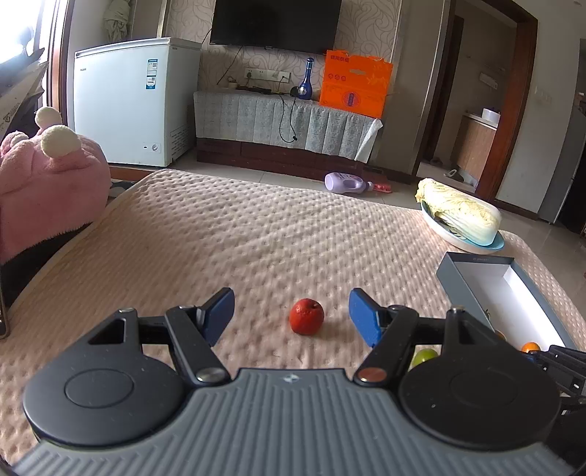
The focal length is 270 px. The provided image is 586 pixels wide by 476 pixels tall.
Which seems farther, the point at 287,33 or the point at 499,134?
the point at 499,134

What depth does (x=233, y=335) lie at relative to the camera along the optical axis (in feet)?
0.794

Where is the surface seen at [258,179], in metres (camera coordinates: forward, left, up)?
(1.715, 0.212, 0.316)

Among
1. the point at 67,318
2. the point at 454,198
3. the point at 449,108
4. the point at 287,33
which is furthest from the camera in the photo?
the point at 449,108

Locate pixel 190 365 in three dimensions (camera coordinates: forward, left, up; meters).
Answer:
(0.062, 0.026, -0.036)

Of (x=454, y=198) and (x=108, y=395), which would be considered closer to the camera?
(x=108, y=395)

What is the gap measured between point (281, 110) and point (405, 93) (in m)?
1.012

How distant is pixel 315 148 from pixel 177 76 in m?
1.025

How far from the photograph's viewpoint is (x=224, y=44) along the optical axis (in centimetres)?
167.3

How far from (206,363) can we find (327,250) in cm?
33.3

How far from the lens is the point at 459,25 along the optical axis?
2.178 m

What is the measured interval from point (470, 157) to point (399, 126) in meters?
1.530

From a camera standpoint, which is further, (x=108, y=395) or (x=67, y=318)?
(x=67, y=318)

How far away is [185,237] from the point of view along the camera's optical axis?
13.98 inches

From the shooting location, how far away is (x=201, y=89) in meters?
1.900

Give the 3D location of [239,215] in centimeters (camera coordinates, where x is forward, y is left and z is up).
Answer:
(42.8, 8.3, 2.3)

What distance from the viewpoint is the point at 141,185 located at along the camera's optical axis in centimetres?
45.5

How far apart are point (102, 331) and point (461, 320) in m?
0.127

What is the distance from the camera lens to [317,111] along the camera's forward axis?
5.176 ft

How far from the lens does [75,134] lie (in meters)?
0.262

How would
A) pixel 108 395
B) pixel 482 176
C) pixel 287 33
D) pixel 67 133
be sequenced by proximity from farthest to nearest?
pixel 482 176, pixel 287 33, pixel 67 133, pixel 108 395

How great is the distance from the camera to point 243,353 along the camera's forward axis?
22.6 cm

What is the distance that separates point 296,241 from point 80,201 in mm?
312
